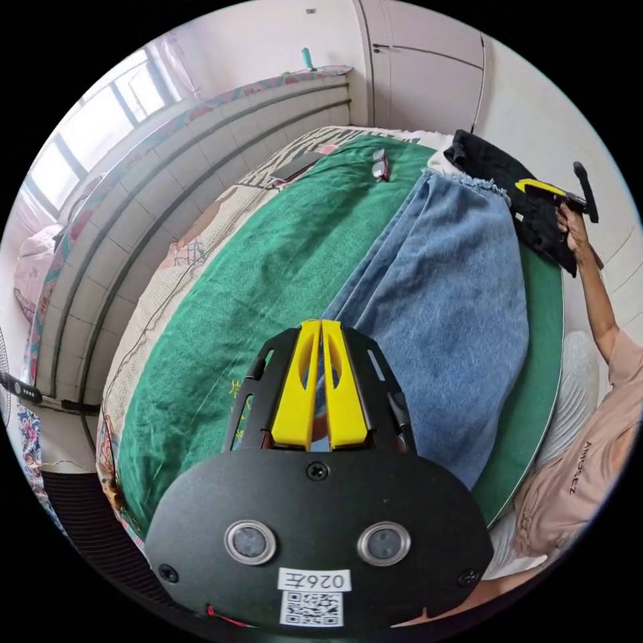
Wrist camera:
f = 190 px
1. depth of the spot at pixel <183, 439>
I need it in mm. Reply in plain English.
The range from the camera to the spot at pixel <183, 439> is 286 mm.
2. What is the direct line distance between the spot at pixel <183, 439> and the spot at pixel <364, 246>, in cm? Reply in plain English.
A straight line from the spot at pixel <183, 439> to the spot at pixel <364, 246> would be 54.5 cm long.
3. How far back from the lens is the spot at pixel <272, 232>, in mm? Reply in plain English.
From the lens, the spot at pixel <272, 232> is about 382 mm away.
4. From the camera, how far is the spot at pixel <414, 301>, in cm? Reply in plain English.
Relative to the camera, the spot at pixel <414, 301> sits at a depth of 27.8 cm.
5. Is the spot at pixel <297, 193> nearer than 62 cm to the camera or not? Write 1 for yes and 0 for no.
1
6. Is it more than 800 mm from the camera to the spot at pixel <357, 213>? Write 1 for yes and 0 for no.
0
